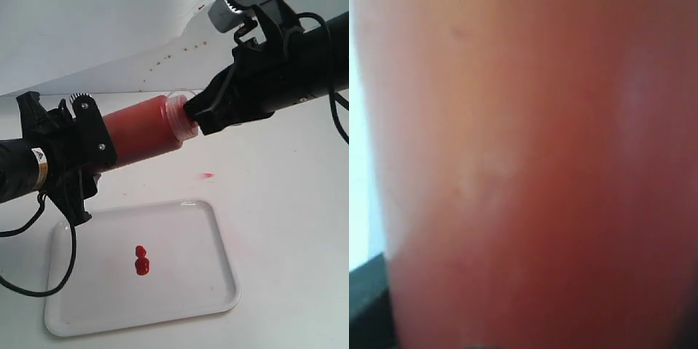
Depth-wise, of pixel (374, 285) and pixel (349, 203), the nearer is pixel (374, 285).
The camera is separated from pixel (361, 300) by 8 cm.
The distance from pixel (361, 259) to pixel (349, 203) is 7 cm.
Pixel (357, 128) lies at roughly 36 cm from the camera.
